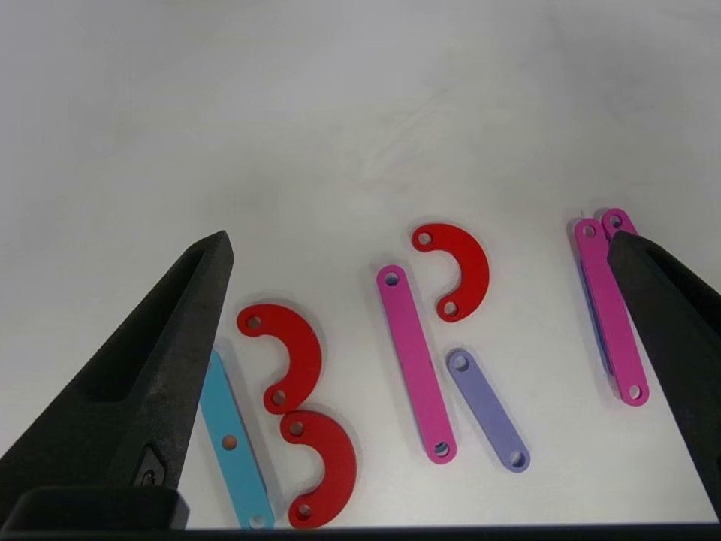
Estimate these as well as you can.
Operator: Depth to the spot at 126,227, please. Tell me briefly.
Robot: The range from the camera to the spot at 126,227 is 0.331m.
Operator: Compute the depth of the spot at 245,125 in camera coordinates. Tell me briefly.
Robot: From where the picture was taken, the spot at 245,125 is about 0.345m away.
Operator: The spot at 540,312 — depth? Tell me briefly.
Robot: The depth of the spot at 540,312 is 0.329m.
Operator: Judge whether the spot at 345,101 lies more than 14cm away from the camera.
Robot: yes
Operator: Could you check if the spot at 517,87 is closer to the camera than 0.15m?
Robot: no
